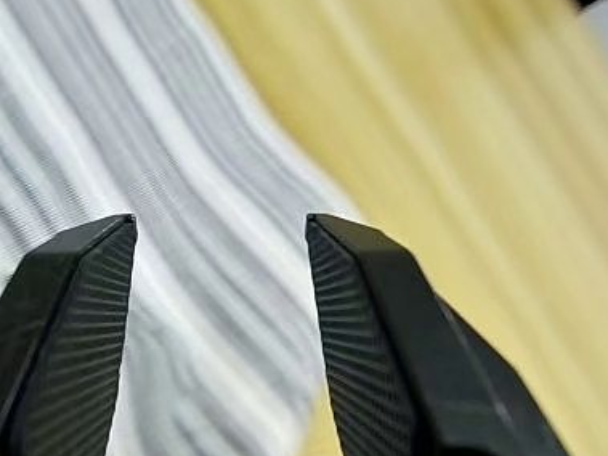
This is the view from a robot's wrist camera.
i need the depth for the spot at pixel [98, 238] Approximately 76 mm
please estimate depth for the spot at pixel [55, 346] Approximately 58 mm
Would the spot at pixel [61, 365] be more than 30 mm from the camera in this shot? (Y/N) Y
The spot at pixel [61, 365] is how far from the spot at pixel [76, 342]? Approximately 5 mm
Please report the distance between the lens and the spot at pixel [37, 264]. Approximately 67 mm
